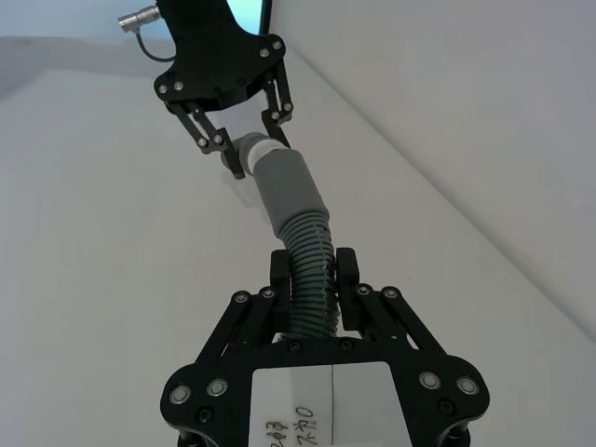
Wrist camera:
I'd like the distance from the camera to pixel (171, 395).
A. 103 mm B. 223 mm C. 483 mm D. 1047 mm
A
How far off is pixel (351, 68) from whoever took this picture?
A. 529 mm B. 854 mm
A
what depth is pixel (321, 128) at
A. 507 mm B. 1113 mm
A
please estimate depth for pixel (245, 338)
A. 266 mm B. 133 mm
B
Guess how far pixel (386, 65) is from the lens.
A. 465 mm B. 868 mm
A
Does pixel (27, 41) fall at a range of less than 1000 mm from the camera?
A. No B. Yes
B
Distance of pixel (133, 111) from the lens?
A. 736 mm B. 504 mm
B
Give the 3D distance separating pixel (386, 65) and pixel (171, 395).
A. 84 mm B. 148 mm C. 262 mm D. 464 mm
D
